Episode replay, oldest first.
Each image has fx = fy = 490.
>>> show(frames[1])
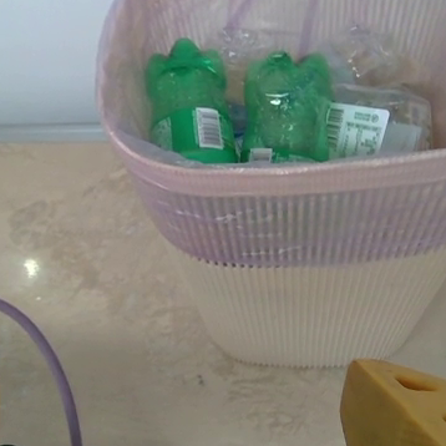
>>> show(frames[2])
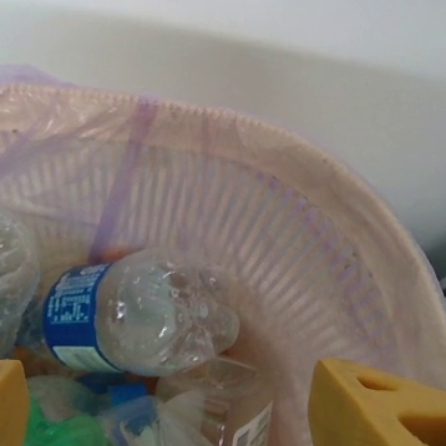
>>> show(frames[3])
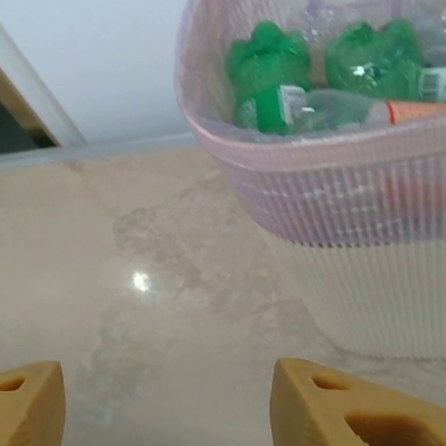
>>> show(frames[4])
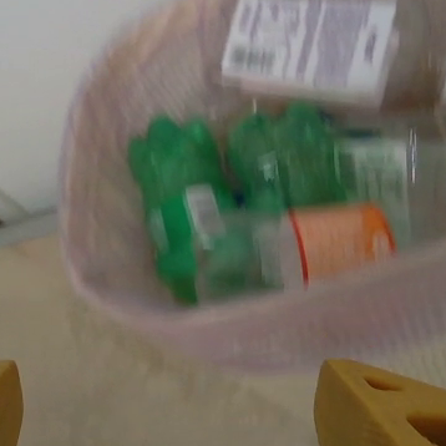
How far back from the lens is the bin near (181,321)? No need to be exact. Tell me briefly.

19 centimetres, roughly.

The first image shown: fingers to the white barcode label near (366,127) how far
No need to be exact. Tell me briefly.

Around 28 centimetres to the white barcode label near (366,127).

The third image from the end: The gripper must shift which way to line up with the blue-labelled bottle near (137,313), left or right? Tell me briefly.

It's left for the blue-labelled bottle near (137,313).

